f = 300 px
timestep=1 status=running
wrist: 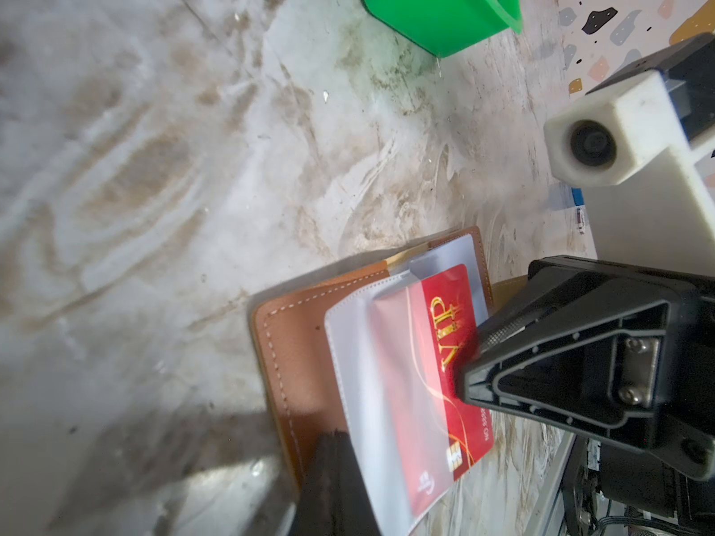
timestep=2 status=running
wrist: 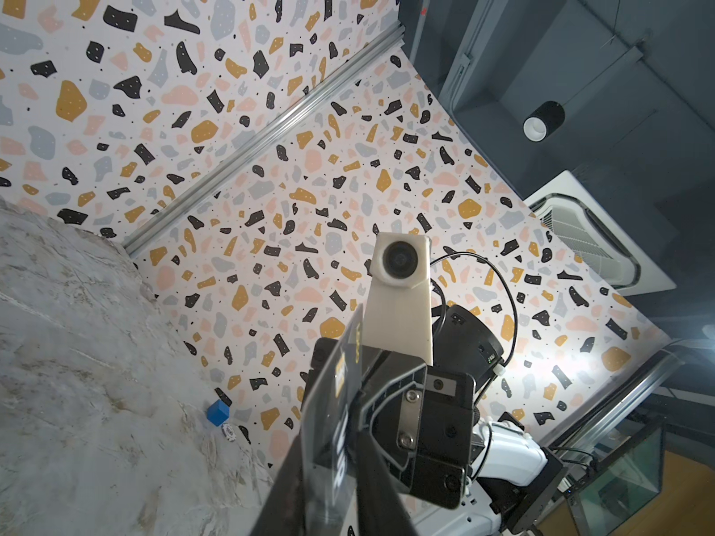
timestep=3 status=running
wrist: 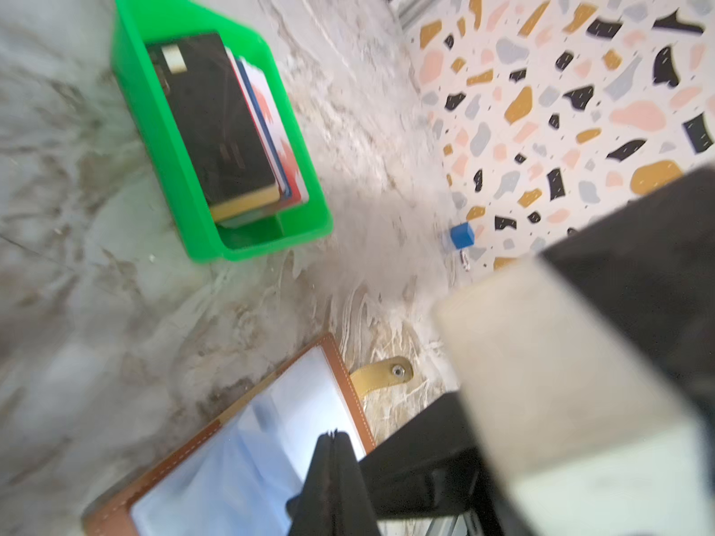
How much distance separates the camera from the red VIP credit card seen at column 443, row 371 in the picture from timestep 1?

5.1 inches

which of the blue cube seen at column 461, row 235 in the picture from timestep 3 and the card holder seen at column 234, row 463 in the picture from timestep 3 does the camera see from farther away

the blue cube

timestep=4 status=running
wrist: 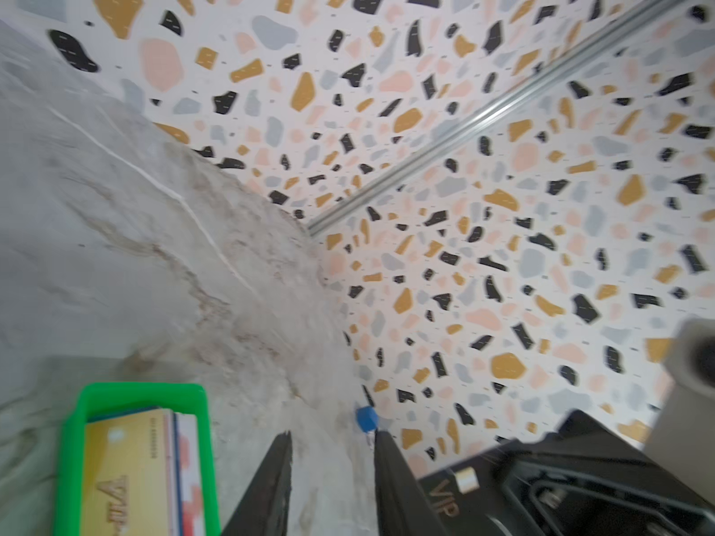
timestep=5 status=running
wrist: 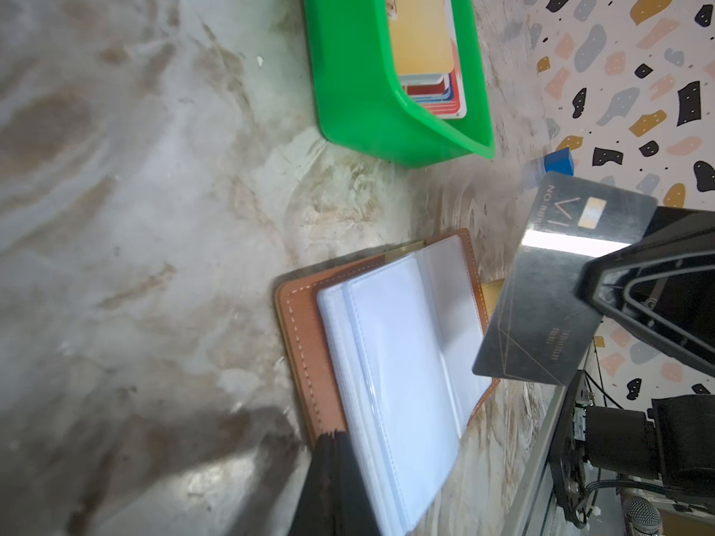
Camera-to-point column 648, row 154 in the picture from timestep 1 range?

4.6 inches

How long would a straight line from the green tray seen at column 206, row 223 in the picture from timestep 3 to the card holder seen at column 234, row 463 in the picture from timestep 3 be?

4.6 inches

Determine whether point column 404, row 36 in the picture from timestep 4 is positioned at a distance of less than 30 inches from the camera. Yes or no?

yes

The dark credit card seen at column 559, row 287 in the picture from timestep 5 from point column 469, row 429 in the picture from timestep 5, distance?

4.0 inches

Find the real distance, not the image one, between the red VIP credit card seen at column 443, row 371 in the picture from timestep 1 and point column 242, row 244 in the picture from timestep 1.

3.8 inches

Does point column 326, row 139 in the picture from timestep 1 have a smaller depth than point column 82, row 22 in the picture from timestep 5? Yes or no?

no

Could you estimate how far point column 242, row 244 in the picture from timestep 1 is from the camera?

3.3 inches

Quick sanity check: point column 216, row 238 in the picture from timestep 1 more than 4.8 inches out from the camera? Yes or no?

no

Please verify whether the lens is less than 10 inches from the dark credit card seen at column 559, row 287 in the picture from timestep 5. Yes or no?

yes

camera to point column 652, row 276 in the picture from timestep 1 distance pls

5.5 inches

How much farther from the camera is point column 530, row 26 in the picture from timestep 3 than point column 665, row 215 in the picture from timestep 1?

18.9 inches

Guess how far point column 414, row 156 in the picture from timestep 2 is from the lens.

34.4 inches

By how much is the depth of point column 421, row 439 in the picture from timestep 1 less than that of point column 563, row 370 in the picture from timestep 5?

1.1 inches

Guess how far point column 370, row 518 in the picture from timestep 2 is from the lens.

2.4 inches

